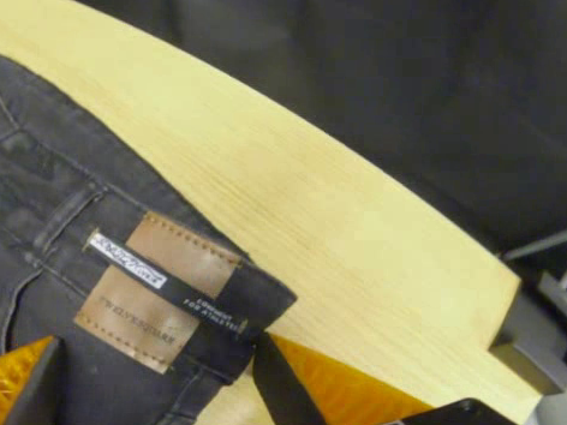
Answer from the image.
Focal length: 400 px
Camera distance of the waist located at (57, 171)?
Maybe 152 mm.
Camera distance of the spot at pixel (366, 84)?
Maybe 865 mm.
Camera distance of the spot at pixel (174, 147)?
Maybe 184 mm.
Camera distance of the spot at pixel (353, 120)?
Maybe 982 mm.
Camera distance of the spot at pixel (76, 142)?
Maybe 165 mm.
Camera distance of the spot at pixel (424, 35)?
Maybe 685 mm.
